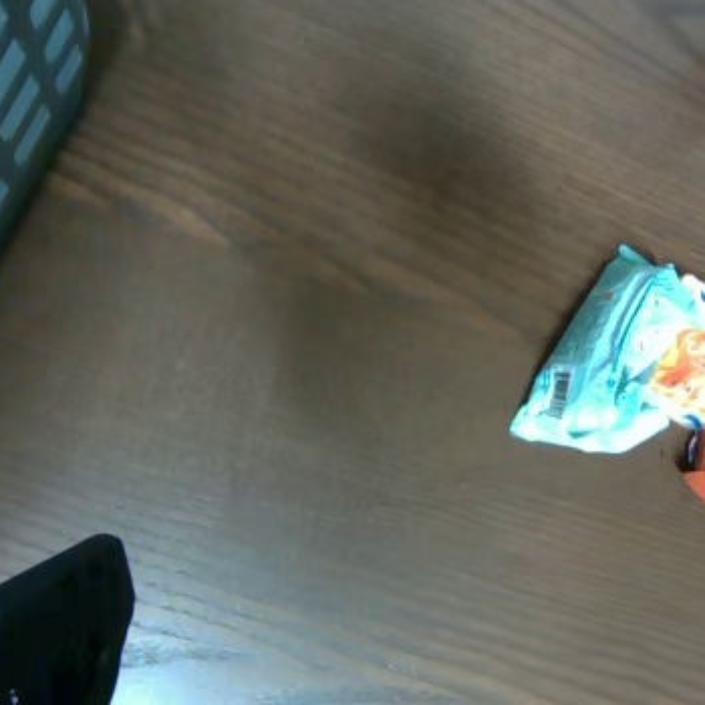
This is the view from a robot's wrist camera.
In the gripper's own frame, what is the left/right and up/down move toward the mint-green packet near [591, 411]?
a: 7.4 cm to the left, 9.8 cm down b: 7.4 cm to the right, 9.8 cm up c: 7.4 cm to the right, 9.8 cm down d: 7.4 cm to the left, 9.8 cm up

c

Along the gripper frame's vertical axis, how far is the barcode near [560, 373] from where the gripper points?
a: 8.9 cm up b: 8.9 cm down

b

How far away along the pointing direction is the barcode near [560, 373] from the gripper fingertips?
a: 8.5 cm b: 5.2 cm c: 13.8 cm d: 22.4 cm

d

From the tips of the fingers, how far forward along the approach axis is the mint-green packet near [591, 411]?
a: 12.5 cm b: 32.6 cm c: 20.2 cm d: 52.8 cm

c

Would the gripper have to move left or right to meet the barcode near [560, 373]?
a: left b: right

b

